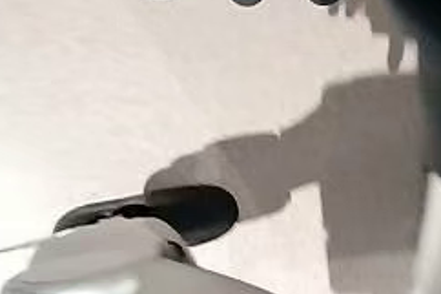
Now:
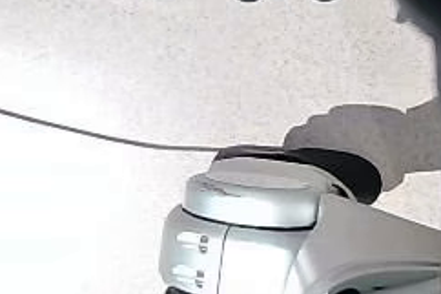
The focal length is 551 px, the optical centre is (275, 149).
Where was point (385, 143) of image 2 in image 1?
[230, 169]
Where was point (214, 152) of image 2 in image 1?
[52, 221]
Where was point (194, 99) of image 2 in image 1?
[17, 170]
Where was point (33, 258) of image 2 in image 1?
out of view
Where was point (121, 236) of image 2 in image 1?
out of view
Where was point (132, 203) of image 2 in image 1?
out of view
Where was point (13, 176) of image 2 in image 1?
out of view
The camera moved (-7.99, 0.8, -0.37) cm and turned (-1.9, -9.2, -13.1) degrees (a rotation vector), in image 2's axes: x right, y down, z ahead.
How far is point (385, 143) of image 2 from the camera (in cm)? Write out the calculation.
In image 1: (230, 169)
Lens distortion: small
With the camera's turn undone = (230, 169) rotated by (1.9, 9.2, 13.1) degrees = (317, 150)
Disparity in x = 317 - 385 = -68 px
Pixels from centre = 317 - 275 = 42 px
Depth = (focal length * move right - pixels from centre * move ahead) / disparity = (551 * (-7.99) - 42 * (-0.37)) / (-68) = (-4402.49 - (-15.54)) / (-68) = -4386.95 / (-68) = 64.5 cm
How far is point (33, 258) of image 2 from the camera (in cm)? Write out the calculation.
In image 1: out of view, so can't triangulate
Estimated depth ~ 62.8 cm
